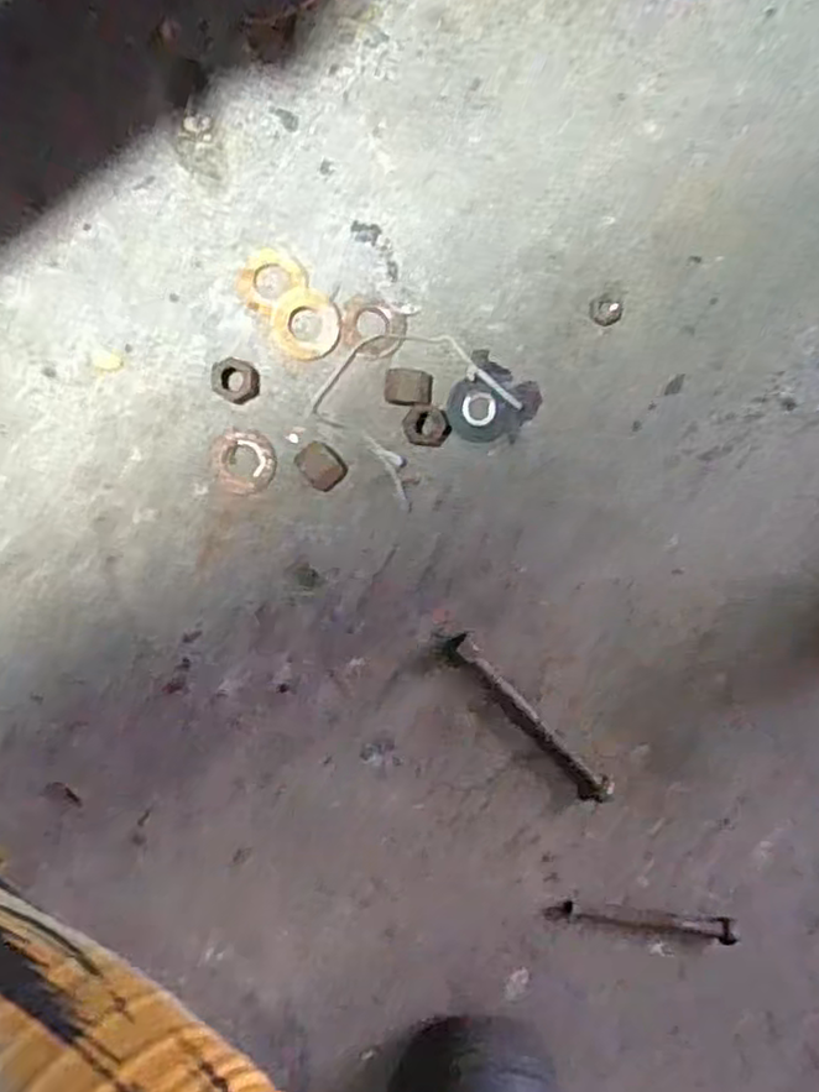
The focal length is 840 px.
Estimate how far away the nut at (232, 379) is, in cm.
41.9
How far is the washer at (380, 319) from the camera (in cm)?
42.6
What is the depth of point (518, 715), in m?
0.446
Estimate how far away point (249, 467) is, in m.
0.427
